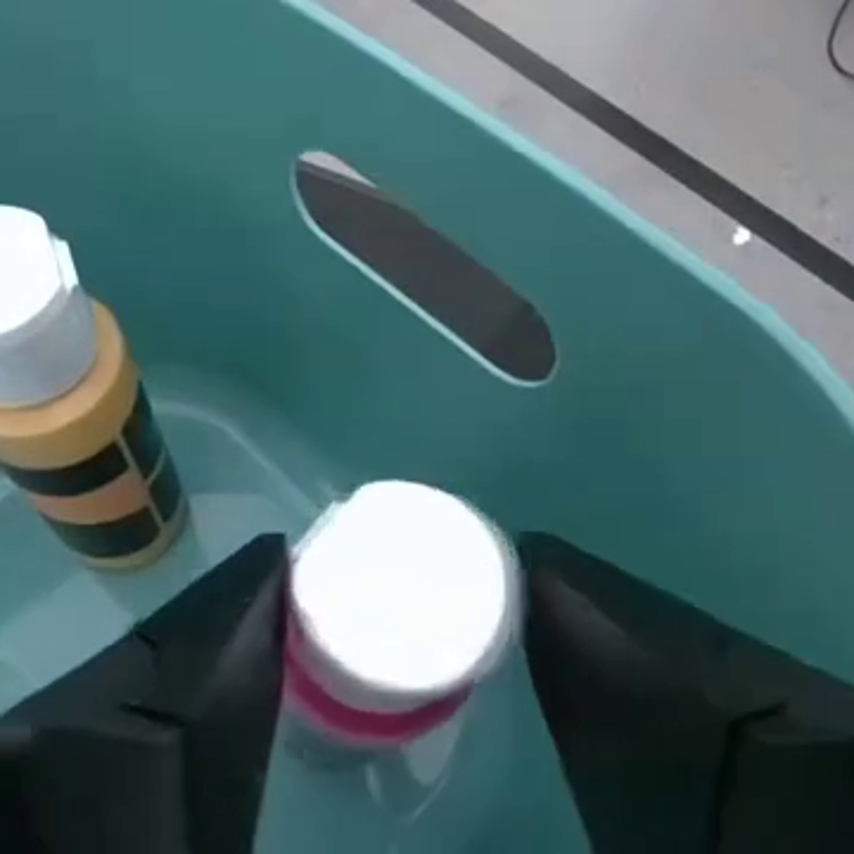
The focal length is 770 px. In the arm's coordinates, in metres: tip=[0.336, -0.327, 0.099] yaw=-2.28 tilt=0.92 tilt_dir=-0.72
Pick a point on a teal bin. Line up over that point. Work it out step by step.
Teal bin: pixel (703, 451)
Going straight down, the gripper lands at: (402, 562)
Gap right in the image ≈ 0.038 m
Gap up in the image ≈ 0.009 m
Image right, in the arm's axes = (cos(yaw), sin(yaw)) = (cos(-2.28), sin(-2.28)) = (-0.651, -0.759)
Image up, in the arm's axes = (-sin(yaw), cos(yaw)) = (0.759, -0.651)
Move = gap right · image right + gap up · image up = 0.038 · (-0.651, -0.759) + 0.009 · (0.759, -0.651) = (-0.018, -0.035) m
New position = tip + move = (0.336, -0.327) + (-0.018, -0.035) = (0.318, -0.362) m
Distance to move = √((-0.018)² + (-0.035)²) = 0.039 m
Lined up before the move (within 0.02 m)? 0.039 ≥ 0.02, so no
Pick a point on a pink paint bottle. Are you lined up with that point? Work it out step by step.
Pink paint bottle: pixel (380, 629)
Going straight down, the gripper lands at: (402, 562)
Gap right in the image ≈ -0.005 m
Gap up in the image ≈ -0.013 m
Image right, in the arm's axes = (cos(yaw), sin(yaw)) = (cos(-2.28), sin(-2.28)) = (-0.651, -0.759)
Image up, in the arm's axes = (-sin(yaw), cos(yaw)) = (0.759, -0.651)
Move = gap right · image right + gap up · image up = -0.005 · (-0.651, -0.759) + (-0.013) · (0.759, -0.651) = (-0.007, 0.012) m
New position = tip + move = (0.336, -0.327) + (-0.007, 0.012) = (0.329, -0.315) m
Distance to move = √((-0.007)² + 0.012²) = 0.014 m
Lined up (within 0.02 m)? 0.014 < 0.02, so yes
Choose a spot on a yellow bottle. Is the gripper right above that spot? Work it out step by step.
Yellow bottle: pixel (39, 406)
Going straight down, the gripper lands at: (402, 562)
Gap right in the image ≈ -0.061 m
Gap up in the image ≈ 0.031 m
Image right, in the arm's axes = (cos(yaw), sin(yaw)) = (cos(-2.28), sin(-2.28)) = (-0.651, -0.759)
Image up, in the arm's axes = (-sin(yaw), cos(yaw)) = (0.759, -0.651)
Move = gap right · image right + gap up · image up = -0.061 · (-0.651, -0.759) + 0.031 · (0.759, -0.651) = (0.063, 0.026) m
New position = tip + move = (0.336, -0.327) + (0.063, 0.026) = (0.399, -0.301) m
Distance to move = √(0.063² + 0.026²) = 0.068 m
Lined up (within 0.02 m)? 0.068 ≥ 0.02, so no
